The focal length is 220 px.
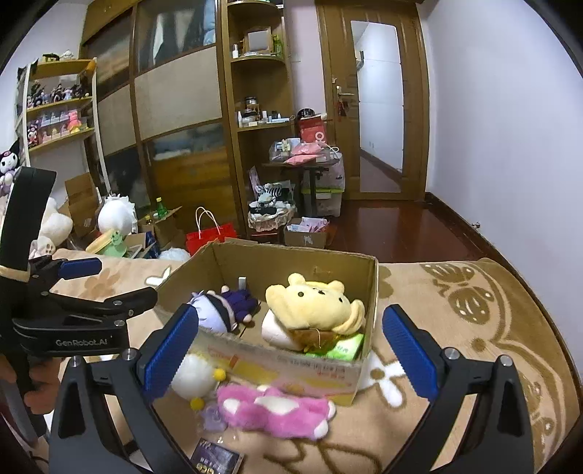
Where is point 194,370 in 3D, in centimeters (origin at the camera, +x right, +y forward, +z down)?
(-11.4, 21.5, 15.1)

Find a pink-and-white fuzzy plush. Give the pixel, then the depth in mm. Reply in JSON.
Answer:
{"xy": [273, 412], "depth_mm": 162}

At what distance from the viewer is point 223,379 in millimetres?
228

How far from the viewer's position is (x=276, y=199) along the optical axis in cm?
133.9

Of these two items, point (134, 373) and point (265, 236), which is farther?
point (265, 236)

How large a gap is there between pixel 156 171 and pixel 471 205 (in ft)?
7.353

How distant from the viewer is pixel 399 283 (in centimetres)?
35.4

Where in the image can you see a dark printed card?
(217,459)

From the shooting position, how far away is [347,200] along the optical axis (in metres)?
1.945

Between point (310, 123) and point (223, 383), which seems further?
point (310, 123)

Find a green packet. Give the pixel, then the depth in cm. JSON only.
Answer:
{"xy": [344, 346], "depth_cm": 23.2}

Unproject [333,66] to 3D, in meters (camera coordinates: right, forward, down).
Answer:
(0.337, 1.353, -1.385)

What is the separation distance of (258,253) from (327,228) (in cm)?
99.6

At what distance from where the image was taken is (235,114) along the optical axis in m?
1.090

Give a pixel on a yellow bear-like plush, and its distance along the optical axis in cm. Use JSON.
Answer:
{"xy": [313, 303], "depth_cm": 22.9}

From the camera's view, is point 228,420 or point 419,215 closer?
point 228,420

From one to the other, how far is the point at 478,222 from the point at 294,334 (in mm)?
1546

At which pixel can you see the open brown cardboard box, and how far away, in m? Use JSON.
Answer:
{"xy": [292, 263], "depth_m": 0.297}

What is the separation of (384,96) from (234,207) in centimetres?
150.6

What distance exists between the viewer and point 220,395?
183 mm

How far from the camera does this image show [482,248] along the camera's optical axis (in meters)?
1.058

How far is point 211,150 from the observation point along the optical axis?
50.75 inches
